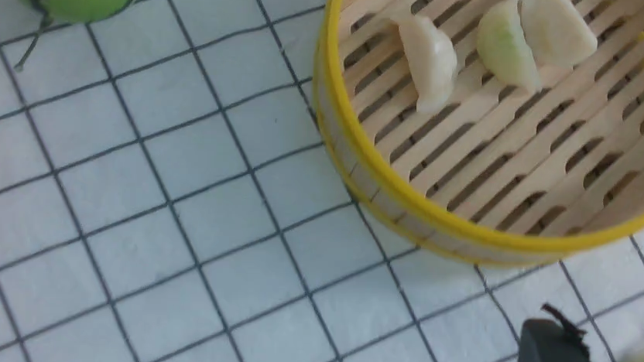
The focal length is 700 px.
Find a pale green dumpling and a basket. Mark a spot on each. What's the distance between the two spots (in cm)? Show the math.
Pale green dumpling: at (504, 49), depth ~ 39.3 cm
Basket: at (514, 179), depth ~ 40.0 cm
Gap across the image ~ 7.3 cm
Depth gap = 40.0 - 39.3 = 0.7 cm
Total distance = sqrt(gap across the image**2 + depth gap**2) = sqrt(7.3**2 + 0.7**2) = 7.3 cm
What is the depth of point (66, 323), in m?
0.36
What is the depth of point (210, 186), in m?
0.39
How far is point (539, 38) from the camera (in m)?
0.39
